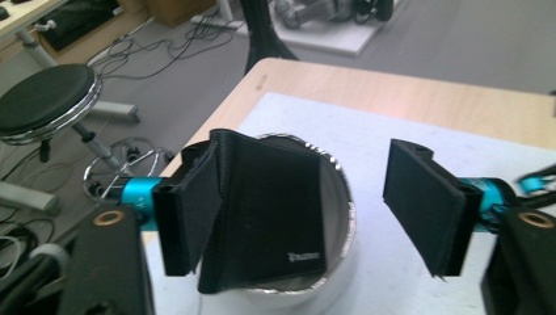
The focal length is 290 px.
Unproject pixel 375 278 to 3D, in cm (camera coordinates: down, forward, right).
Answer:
(10.8, 25.3, 8.7)

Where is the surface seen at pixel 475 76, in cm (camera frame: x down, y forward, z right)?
(-35.6, 124.6, 87.0)

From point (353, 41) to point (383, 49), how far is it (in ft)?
0.54

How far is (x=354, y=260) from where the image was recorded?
26.2 cm

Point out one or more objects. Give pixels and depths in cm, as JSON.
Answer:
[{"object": "black wallet", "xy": [268, 211], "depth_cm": 19.8}, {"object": "bowl", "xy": [341, 217], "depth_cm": 22.6}]

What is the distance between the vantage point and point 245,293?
0.597ft

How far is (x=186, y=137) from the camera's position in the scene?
134.8 centimetres

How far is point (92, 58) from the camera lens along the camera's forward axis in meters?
2.06

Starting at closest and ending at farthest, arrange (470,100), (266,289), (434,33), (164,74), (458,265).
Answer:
(458,265), (266,289), (470,100), (434,33), (164,74)

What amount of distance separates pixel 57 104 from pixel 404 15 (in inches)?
68.70

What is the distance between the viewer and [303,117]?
397mm

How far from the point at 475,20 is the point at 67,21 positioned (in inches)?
103.87

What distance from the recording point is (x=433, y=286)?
0.24 metres

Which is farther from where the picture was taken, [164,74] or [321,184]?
[164,74]

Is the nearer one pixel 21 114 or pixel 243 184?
pixel 243 184

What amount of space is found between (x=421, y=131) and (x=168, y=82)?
1609 mm

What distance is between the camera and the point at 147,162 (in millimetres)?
1190

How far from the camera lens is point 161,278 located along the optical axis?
286 mm
